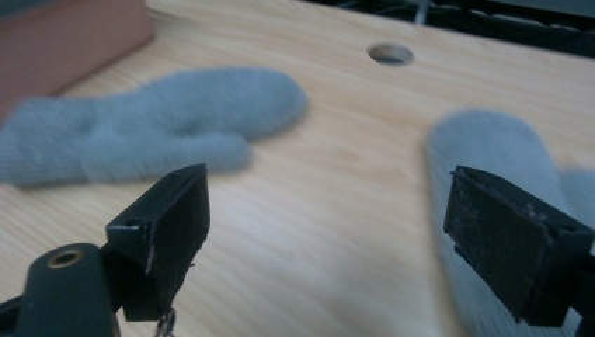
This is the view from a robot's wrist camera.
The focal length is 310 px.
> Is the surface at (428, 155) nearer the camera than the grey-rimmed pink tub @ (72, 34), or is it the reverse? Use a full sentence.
Of the surface at (428, 155) and the grey-rimmed pink tub @ (72, 34), the one in front from the camera's view is the surface at (428, 155).
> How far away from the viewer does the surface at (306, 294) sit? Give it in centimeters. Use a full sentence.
The estimated depth of the surface at (306, 294) from the camera is 17.1 centimeters.
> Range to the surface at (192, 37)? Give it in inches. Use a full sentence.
The surface at (192, 37) is at a depth of 14.6 inches.
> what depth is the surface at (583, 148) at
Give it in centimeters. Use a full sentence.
The range from the camera to the surface at (583, 148) is 24.0 centimeters.
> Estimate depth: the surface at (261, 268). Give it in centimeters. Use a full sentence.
In this image, the depth of the surface at (261, 268) is roughly 18.0 centimeters.
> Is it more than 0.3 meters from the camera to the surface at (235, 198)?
No.
